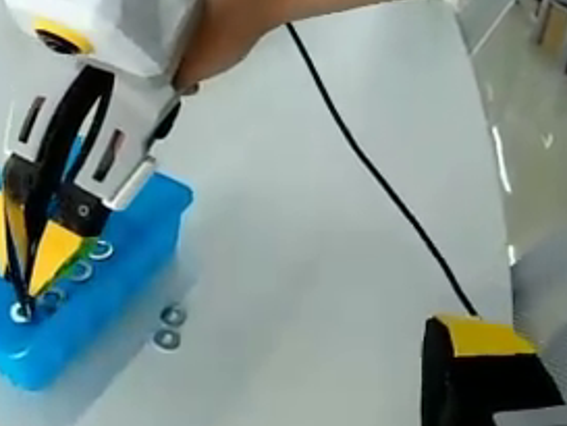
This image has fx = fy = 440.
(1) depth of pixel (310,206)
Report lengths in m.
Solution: 0.386
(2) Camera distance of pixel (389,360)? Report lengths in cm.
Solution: 28.0
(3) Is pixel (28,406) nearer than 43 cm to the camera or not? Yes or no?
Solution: yes
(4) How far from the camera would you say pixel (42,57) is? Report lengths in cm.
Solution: 50.7
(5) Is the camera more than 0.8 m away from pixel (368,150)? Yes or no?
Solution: no
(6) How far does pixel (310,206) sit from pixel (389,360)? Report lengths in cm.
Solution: 15.8
